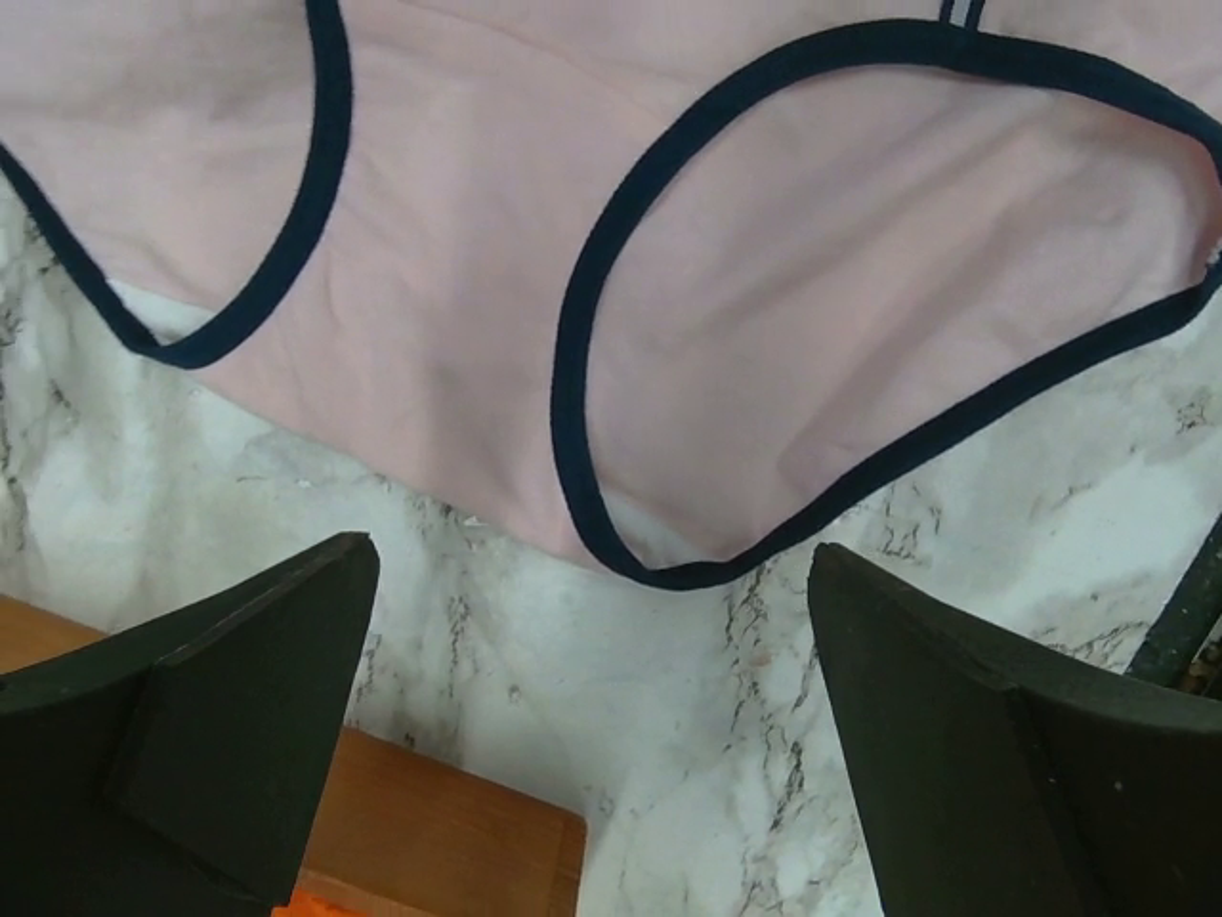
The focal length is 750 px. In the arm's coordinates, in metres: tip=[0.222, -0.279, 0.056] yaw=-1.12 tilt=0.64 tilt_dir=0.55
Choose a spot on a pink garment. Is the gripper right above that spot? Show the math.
Pink garment: at (905, 228)
Where the gripper would land: (600, 511)
Offset right in the picture: about 0.070 m
Offset up in the picture: about 0.066 m
Picture right, in the arm's axes = (cos(yaw), sin(yaw)) = (cos(-1.12), sin(-1.12)) = (0.436, -0.900)
Picture up, in the arm's axes = (-sin(yaw), cos(yaw)) = (0.900, 0.436)
Move = offset right * picture right + offset up * picture up = 0.070 * (0.436, -0.900) + 0.066 * (0.900, 0.436) = (0.090, -0.034) m
Goal = tip + move = (0.222, -0.279) + (0.090, -0.034) = (0.312, -0.313) m
Distance to move = sqrt(0.090^2 + (-0.034)^2) = 0.096 m
Lined up (within 0.02 m)? 0.096 >= 0.02, so no
